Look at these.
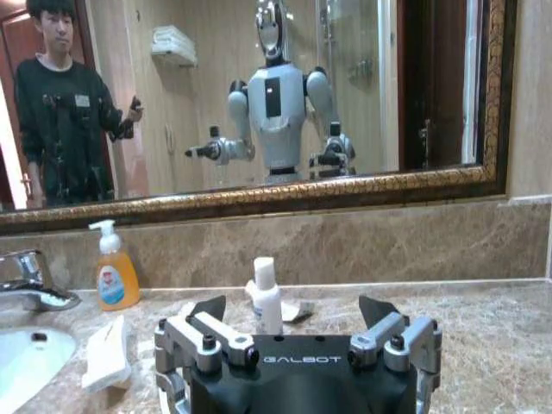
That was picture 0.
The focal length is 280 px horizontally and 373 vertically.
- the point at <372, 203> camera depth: 0.59 m
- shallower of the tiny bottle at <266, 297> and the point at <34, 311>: the tiny bottle at <266, 297>
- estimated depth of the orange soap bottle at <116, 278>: 0.64 m
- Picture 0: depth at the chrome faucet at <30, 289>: 0.65 m
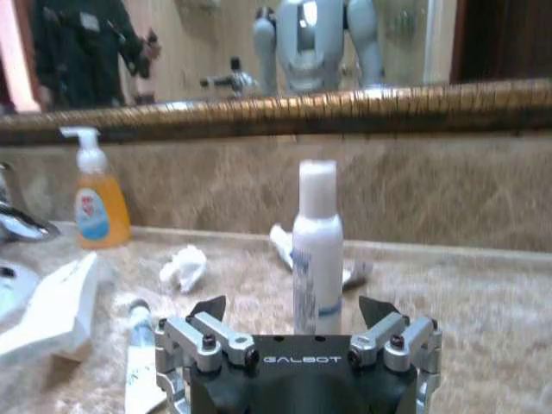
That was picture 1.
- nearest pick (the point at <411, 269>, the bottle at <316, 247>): the bottle at <316, 247>
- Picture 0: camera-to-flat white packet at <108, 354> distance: 0.44 m
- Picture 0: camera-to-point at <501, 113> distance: 0.54 m
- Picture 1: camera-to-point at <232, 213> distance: 0.51 m
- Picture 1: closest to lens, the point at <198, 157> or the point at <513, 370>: the point at <513, 370>
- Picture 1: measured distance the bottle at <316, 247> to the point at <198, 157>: 0.36 m
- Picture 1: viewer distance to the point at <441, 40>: 1.85 m
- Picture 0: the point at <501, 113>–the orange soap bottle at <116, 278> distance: 0.85 m
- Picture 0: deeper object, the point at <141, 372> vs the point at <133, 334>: the point at <133, 334>
